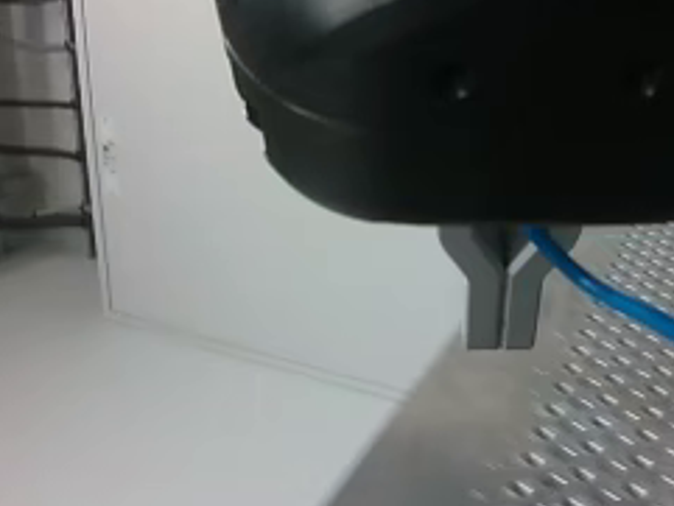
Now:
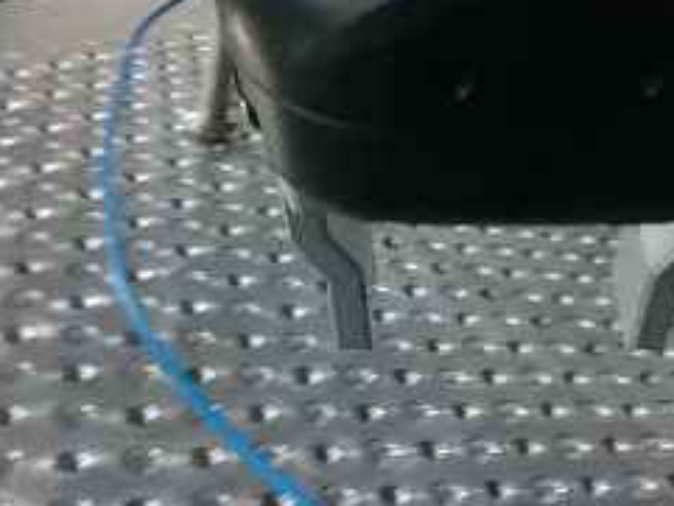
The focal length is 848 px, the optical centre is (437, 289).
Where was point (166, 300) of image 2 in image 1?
out of view
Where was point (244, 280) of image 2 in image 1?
out of view
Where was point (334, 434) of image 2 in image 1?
out of view
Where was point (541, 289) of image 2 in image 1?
out of view
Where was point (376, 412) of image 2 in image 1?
out of view
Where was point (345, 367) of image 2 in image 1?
out of view
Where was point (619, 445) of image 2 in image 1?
out of view
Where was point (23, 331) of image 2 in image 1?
out of view
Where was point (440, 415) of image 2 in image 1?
out of view
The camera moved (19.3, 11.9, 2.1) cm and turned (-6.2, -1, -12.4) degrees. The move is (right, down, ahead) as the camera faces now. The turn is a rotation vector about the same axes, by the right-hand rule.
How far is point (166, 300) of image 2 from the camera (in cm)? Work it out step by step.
Same point in image 1: out of view, so can't triangulate
Estimated depth ≈ 23.8 cm
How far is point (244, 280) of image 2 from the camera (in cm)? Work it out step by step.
Same point in image 1: out of view, so can't triangulate
Estimated depth ≈ 25.8 cm
